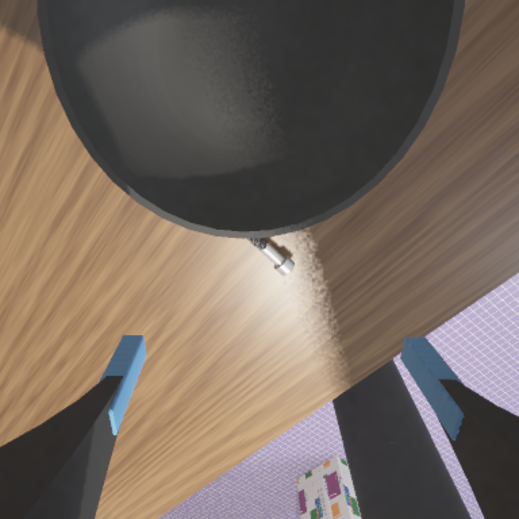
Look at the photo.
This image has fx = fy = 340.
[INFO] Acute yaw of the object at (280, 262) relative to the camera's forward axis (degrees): 42
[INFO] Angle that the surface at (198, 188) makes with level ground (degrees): 51
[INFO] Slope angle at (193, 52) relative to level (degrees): 0
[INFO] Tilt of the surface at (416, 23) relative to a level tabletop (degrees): 62
